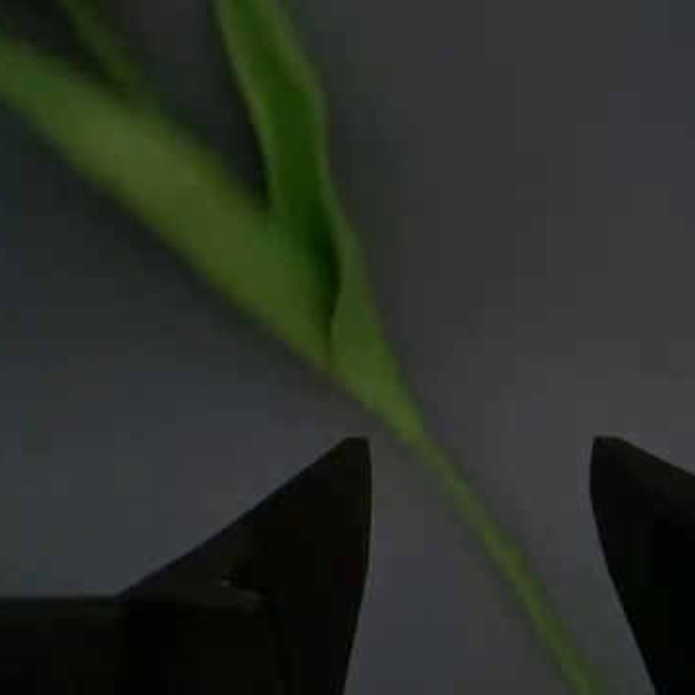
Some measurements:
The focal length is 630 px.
How far left or right, up or down, and forward or back must the fingertips move to reach the leaves at (250,232)? 0.048 meters left, 0.034 meters up and 0.038 meters forward to get there.
Check whether the stem at (510,560) lies right of the TCP. (yes/no) Yes.
Measured only along the gripper's pointing direction, how far away from the fingertips is the stem at (510,560)? Still 0.061 meters.
